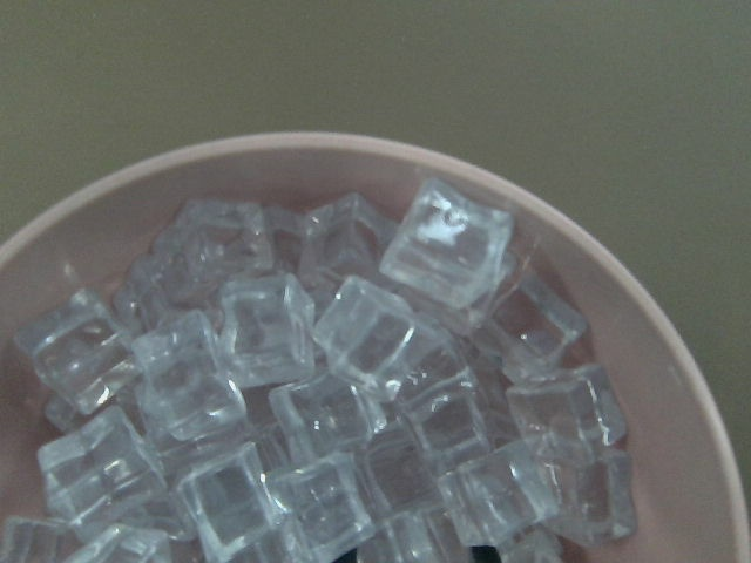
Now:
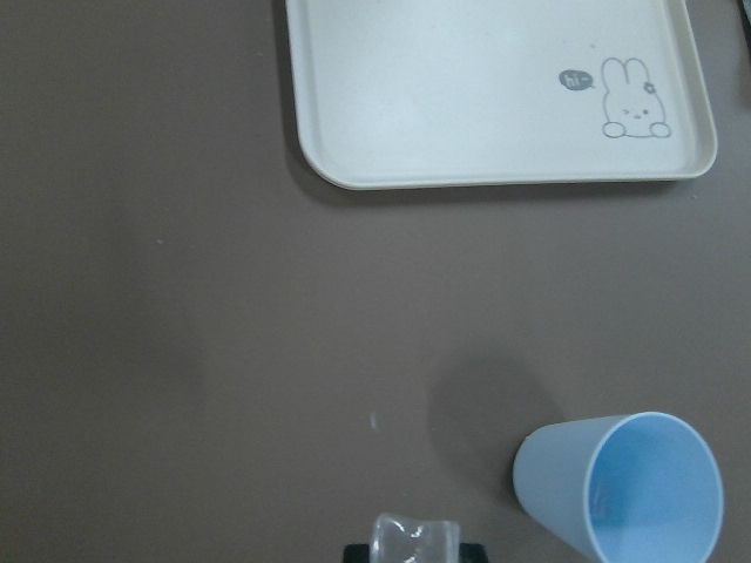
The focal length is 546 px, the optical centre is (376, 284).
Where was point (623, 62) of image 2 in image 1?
out of view
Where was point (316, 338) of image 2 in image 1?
out of view
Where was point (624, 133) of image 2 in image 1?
out of view
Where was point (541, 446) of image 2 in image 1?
out of view
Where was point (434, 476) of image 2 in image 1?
out of view
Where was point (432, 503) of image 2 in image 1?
out of view
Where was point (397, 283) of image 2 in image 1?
out of view
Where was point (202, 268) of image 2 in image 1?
out of view
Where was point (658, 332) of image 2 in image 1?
out of view
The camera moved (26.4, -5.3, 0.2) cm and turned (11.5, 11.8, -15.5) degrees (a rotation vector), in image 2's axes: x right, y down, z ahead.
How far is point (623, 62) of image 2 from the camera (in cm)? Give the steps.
Same point in image 1: out of view, so can't triangulate
Estimated depth: about 40.1 cm
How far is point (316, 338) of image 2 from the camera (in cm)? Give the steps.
Same point in image 1: out of view, so can't triangulate
Estimated depth: about 30.0 cm
